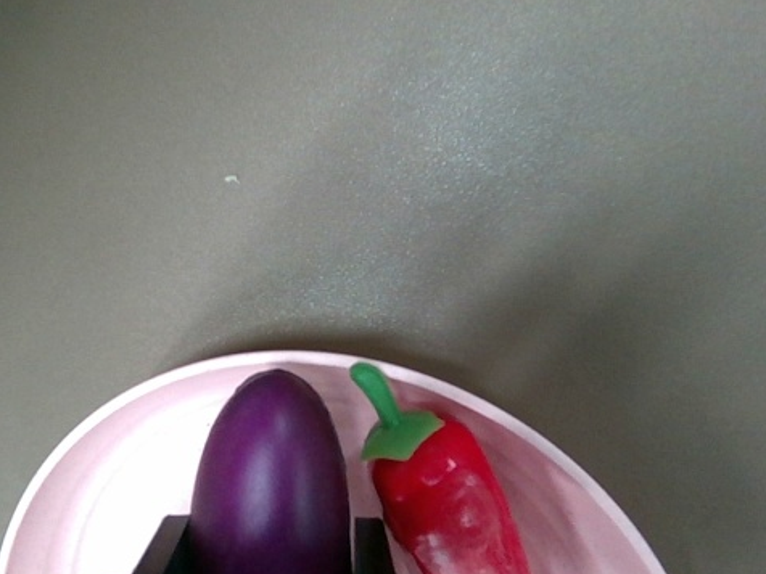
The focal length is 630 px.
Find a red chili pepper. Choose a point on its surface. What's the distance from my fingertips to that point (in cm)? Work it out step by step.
Where the fingertips would meet: pixel (271, 551), depth: about 16.4 cm
Red chili pepper: pixel (461, 516), depth: about 14.4 cm
Forward = object depth - fingertip depth = 14.4 - 16.4 = -2.0 cm
Right of the fingertips: about 4.5 cm
Down from the fingertips: about -1.6 cm
Straight-line distance = sqrt(forward^2 + right^2 + down^2) = sqrt((-2.0)^2 + 4.5^2 + (-1.6)^2) = 5.2 cm
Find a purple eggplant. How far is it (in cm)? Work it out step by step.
Pixel: (267, 486)
Edges: (189, 538), (350, 529)
Apparent size = sqrt((350 - 189)^2 + (538 - 529)^2) = 161 px
Actual size: about 3.7 cm
Distance from the camera = focal length * actual size / apparent size = 630 * 3.7 / 161 = 14.5 cm
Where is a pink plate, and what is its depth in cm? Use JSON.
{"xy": [95, 486], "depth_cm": 18.9}
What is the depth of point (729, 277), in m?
0.154
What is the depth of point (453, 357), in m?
0.172
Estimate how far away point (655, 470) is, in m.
0.165
